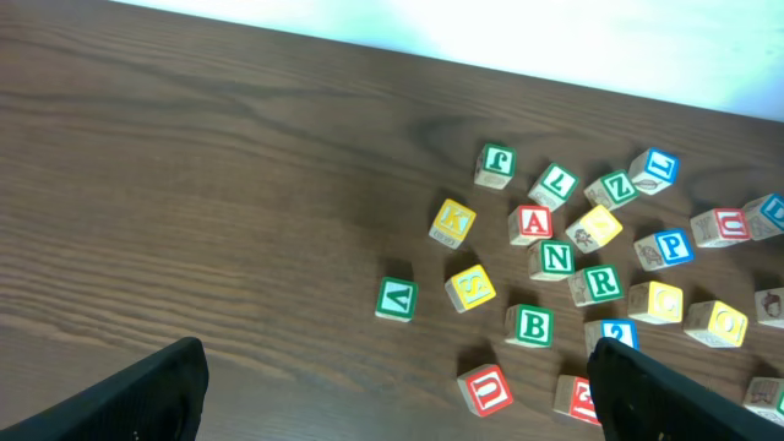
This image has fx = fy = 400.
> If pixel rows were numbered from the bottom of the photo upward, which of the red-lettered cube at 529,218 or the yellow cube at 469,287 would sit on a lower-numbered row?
the yellow cube
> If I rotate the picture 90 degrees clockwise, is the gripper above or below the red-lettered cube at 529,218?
above
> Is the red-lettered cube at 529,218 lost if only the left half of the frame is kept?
yes
